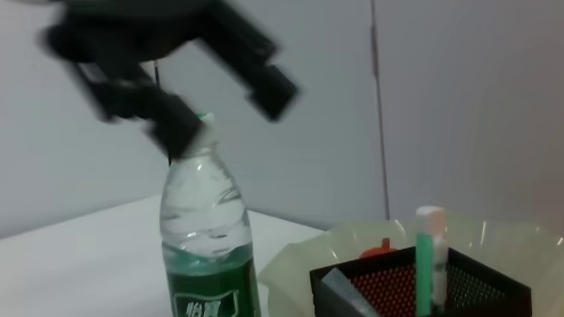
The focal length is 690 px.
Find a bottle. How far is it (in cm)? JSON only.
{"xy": [203, 216], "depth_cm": 43.4}
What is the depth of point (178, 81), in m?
0.935
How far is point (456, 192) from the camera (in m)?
0.593
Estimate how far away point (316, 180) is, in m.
0.745
